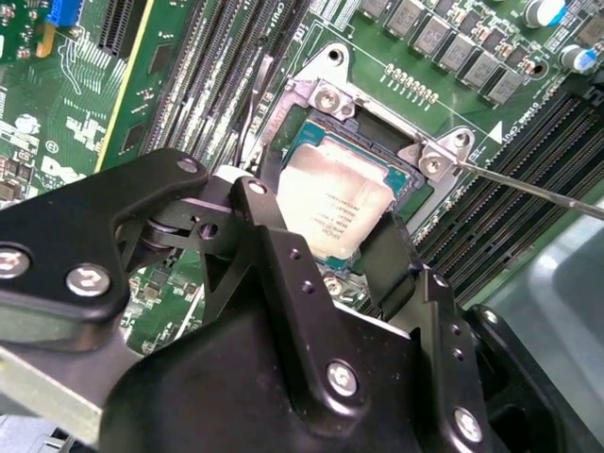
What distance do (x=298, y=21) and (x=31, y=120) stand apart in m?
0.113

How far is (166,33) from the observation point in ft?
0.370

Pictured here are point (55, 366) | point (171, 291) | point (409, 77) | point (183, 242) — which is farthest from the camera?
point (171, 291)

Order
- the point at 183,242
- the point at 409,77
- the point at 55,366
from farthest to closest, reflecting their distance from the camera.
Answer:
the point at 409,77
the point at 183,242
the point at 55,366

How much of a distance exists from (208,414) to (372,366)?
0.037 meters

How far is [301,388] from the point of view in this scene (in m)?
0.063

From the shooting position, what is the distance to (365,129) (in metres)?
0.141

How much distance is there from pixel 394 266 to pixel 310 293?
0.060 m

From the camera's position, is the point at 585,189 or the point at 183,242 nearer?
the point at 183,242

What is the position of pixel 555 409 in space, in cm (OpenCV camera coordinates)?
(6.2, 4.5, 9.0)

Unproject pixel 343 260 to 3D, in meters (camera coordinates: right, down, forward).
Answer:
(0.018, 0.016, 0.163)

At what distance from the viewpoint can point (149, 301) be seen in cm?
19.4

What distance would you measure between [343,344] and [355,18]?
0.105 metres

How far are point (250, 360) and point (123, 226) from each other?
1.66 inches

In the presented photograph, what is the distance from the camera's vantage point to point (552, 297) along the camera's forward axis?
0.149m

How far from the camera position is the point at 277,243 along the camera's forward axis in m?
0.089

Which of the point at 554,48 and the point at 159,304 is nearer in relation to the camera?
the point at 554,48

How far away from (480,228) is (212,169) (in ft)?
0.373

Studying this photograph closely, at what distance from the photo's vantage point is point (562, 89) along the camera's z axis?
0.128 m

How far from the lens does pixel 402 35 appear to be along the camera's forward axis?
0.391ft

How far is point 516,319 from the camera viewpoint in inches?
6.25

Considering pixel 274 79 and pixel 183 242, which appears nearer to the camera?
pixel 183 242

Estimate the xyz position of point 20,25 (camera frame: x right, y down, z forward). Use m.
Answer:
(-0.084, -0.059, 0.110)
